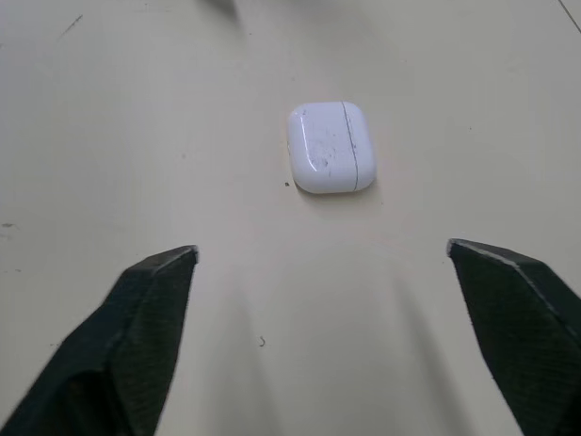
For this image, determine the depth of the spot at pixel (200, 136). In millimetres, please. A rough figure will do. Say it as you would aloud.
two hundred two millimetres
Could you check which is nearer to the camera, the spot at pixel (175, 16) or the spot at pixel (516, 390)?
the spot at pixel (516, 390)
Kindly provide the distance between the spot at pixel (300, 175) and the spot at pixel (145, 280). In millimetres, please. A rough figure will do. Say it as you would aloud.
one hundred twenty-three millimetres
Estimate depth: the spot at pixel (145, 280). In millimetres, please. A rough figure will do. Say it as you would aloud.
seventy-three millimetres
